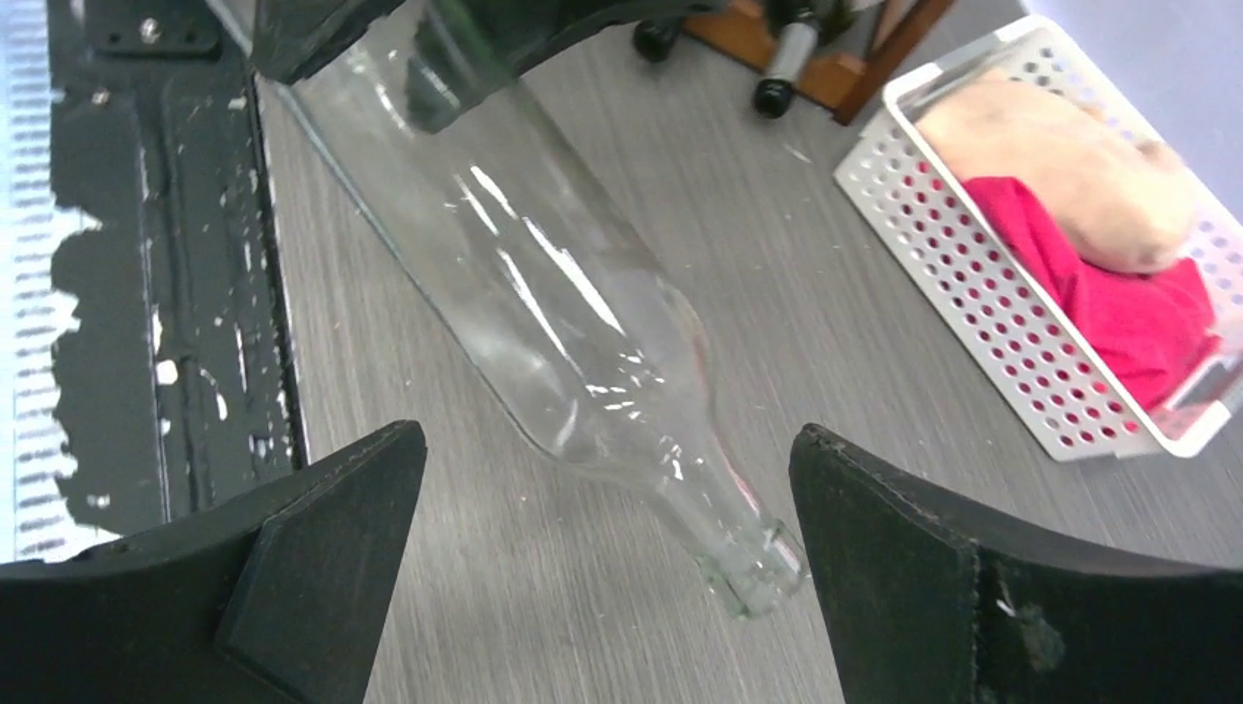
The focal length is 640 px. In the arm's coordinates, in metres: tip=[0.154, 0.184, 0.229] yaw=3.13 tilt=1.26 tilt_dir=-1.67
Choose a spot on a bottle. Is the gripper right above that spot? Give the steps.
Bottle: pixel (481, 198)
Where the gripper would land: (578, 458)
Error right in the picture ≈ -0.032 m
Error up in the picture ≈ 0.069 m
Picture right, in the arm's axes = (cos(yaw), sin(yaw)) = (cos(3.13), sin(3.13)) = (-1.000, 0.012)
Picture up, in the arm's axes = (-sin(yaw), cos(yaw)) = (-0.012, -1.000)
Move = error right × picture right + error up × picture up = -0.032 × (-1.000, 0.012) + 0.069 × (-0.012, -1.000) = (0.031, -0.069) m
New position = tip + move = (0.154, 0.184) + (0.031, -0.069) = (0.185, 0.115) m
Distance to move = √(0.031² + (-0.069)²) = 0.076 m
Lined up (within 0.02 m)? 0.076 ≥ 0.02, so no
